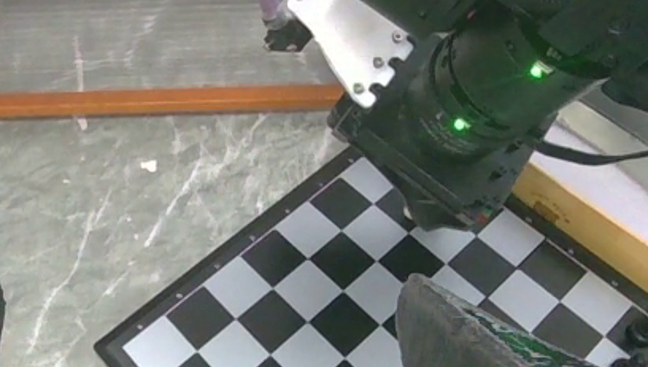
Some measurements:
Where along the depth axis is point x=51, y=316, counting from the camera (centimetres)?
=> 42.8 centimeters
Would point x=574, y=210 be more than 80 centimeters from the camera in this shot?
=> nope
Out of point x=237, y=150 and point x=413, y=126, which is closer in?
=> point x=413, y=126
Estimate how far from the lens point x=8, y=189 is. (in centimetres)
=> 48.1 centimeters
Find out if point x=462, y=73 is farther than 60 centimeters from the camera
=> nope
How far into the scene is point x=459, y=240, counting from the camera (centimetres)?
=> 46.9 centimeters
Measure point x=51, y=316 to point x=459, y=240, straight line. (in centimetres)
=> 27.4 centimeters
